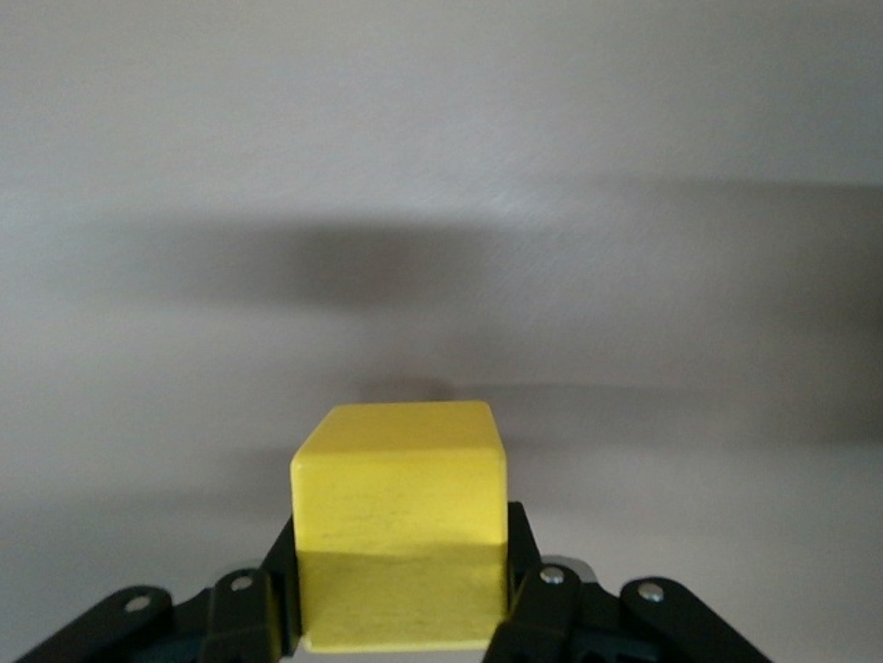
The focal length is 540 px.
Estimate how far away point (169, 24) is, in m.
0.185
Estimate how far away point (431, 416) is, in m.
0.163
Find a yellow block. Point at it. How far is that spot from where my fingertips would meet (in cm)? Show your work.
Where the fingertips would meet: pixel (409, 528), depth ≈ 16.4 cm
Yellow block: pixel (400, 482), depth ≈ 12.9 cm
Ahead = object depth - fingertip depth = 12.9 - 16.4 = -3.5 cm
Right of the fingertips ≈ 0.0 cm
Down from the fingertips ≈ -2.4 cm
Straight-line distance = sqrt(ahead^2 + right^2 + down^2) = sqrt((-3.5)^2 + 0.0^2 + (-2.4)^2) = 4.2 cm
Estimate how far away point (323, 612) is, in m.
0.129
